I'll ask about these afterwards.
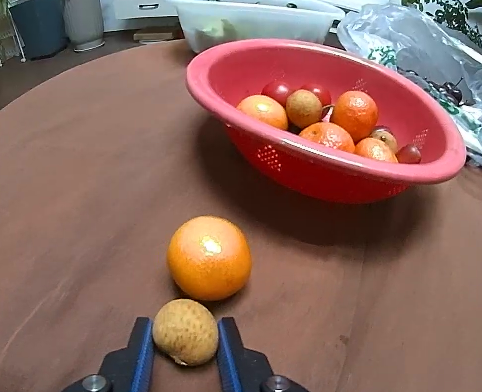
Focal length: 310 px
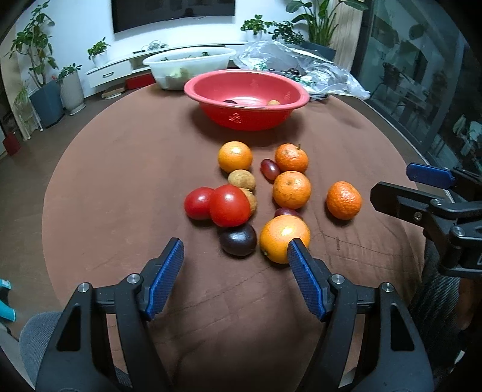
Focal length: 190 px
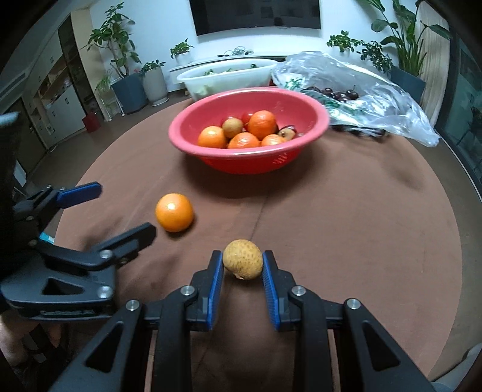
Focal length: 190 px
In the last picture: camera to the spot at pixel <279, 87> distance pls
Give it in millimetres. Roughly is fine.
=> 276
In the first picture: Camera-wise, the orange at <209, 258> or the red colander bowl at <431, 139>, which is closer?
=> orange
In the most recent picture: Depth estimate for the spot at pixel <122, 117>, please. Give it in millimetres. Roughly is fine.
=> 2004
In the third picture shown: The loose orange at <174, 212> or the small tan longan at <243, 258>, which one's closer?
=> small tan longan
